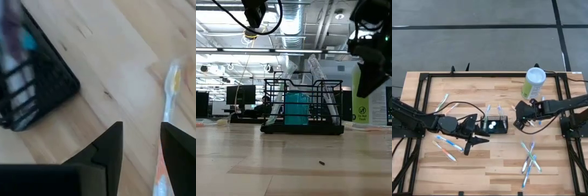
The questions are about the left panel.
### Could you work out the distance between the loose toothbrush at column 172, row 93 and the spot at pixel column 11, row 24?
7.1 inches

### Please compute the straight-line distance between the spot at pixel column 125, row 13 and the spot at pixel column 195, row 73.
4.4 inches

### In three-dimensional space, how far apart are the spot at pixel column 25, row 172 and the spot at pixel column 194, row 12?
9.7 inches

### Depth of the loose toothbrush at column 172, row 93 from the viewer?
7.5 inches

